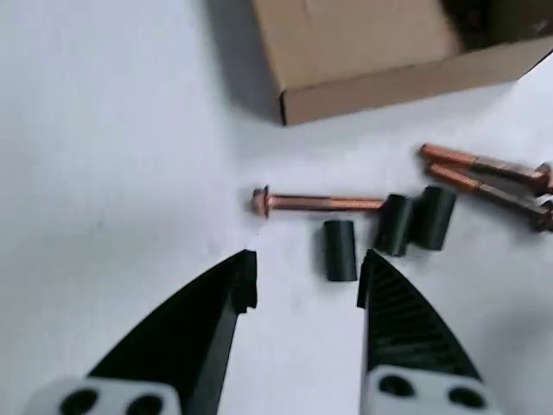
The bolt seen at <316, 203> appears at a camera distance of 22 centimetres.
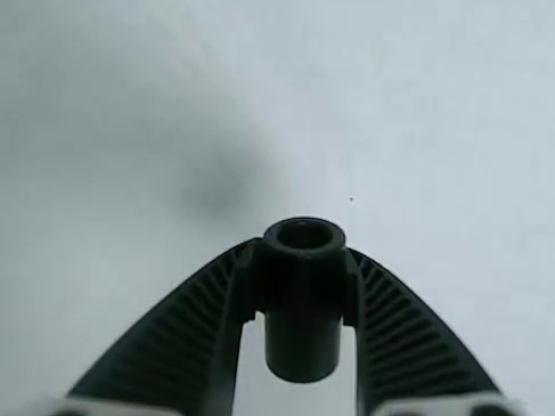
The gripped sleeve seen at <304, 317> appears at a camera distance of 13 centimetres.
